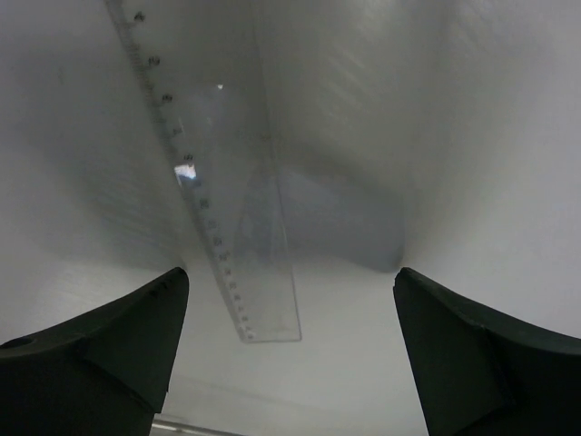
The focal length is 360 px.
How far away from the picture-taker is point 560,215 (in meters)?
0.132

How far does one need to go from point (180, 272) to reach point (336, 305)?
78mm

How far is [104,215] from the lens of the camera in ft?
0.423

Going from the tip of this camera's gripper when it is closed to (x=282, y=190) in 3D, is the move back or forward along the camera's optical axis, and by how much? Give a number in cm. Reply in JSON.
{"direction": "back", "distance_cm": 2.8}

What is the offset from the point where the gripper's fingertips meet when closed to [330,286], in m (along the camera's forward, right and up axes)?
(0.015, 0.018, -0.007)

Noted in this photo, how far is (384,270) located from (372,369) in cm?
11.1

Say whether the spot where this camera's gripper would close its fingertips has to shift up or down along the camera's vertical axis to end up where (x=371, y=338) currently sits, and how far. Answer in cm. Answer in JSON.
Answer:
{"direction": "down", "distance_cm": 4.4}

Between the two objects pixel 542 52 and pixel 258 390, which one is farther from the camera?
pixel 258 390

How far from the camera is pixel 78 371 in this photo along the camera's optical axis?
7.3 centimetres

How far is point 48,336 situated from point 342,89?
9.3 centimetres

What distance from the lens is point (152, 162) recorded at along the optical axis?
11.2cm

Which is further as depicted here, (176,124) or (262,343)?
(262,343)

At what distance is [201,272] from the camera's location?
15.5 cm

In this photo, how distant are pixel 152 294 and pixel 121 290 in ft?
0.206

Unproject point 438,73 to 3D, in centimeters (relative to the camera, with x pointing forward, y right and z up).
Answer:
(9.3, 3.7, 3.9)

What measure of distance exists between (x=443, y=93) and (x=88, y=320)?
111mm

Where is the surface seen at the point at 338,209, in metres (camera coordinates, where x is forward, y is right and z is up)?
(0.128, 0.015, 0.004)

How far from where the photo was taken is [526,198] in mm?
126

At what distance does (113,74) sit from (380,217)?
96mm

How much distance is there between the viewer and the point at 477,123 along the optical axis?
0.104m

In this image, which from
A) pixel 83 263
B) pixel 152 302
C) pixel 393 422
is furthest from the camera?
pixel 393 422

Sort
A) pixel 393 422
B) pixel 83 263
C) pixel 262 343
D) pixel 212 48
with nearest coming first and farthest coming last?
pixel 212 48, pixel 83 263, pixel 262 343, pixel 393 422

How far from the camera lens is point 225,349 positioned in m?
0.209

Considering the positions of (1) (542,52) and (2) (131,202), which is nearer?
(1) (542,52)

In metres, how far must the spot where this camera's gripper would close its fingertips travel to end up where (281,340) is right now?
0.069

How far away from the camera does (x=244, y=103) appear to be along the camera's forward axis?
9.8 centimetres

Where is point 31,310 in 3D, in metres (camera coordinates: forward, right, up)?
(0.176, -0.132, -0.045)
